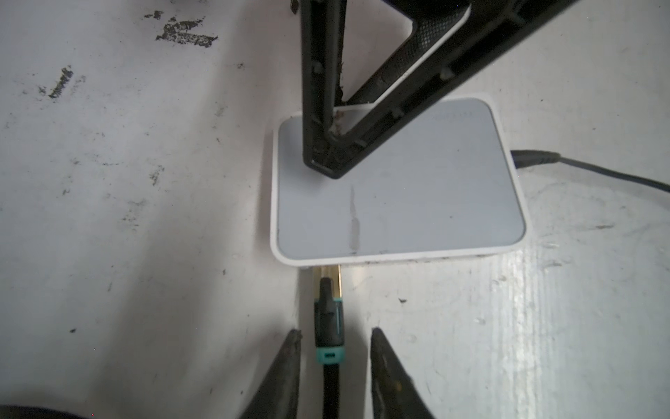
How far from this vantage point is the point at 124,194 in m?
0.134

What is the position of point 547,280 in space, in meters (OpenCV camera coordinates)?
(0.095, 0.032, 0.104)

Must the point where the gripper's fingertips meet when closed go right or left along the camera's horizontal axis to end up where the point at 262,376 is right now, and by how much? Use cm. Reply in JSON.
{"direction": "left", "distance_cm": 3.0}

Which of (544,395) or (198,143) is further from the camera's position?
(198,143)

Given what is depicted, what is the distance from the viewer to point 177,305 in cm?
11.3

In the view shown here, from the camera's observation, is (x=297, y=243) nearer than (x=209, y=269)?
Yes

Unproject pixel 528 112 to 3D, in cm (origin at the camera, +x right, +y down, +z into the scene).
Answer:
(10.7, -4.7, 12.9)

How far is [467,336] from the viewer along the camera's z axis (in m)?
0.100

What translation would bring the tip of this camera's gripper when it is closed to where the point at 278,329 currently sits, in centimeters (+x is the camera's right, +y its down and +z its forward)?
(-2.4, 0.2, 1.2)

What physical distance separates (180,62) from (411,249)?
0.616 feet

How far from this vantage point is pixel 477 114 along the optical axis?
0.105 m

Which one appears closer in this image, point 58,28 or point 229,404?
point 229,404

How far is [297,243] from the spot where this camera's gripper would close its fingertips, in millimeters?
39

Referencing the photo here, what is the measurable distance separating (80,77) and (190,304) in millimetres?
179

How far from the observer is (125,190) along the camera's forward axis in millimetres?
135

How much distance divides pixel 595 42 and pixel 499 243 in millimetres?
148

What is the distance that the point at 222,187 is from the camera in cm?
13.0

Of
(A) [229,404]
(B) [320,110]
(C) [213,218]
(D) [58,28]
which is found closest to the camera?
(B) [320,110]

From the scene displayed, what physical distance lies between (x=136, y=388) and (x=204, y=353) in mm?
32

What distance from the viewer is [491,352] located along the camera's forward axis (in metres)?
0.098

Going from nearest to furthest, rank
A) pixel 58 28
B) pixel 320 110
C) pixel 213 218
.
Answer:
pixel 320 110, pixel 213 218, pixel 58 28

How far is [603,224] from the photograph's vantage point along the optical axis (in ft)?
0.357

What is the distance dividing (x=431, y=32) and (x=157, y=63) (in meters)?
0.179

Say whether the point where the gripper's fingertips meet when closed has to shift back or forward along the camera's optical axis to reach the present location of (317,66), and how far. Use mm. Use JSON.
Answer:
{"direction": "back", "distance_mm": 27}

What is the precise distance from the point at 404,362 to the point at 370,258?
46 millimetres

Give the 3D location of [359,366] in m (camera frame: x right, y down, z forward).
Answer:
(0.011, 0.064, 0.100)

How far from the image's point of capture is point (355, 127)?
7.8 cm
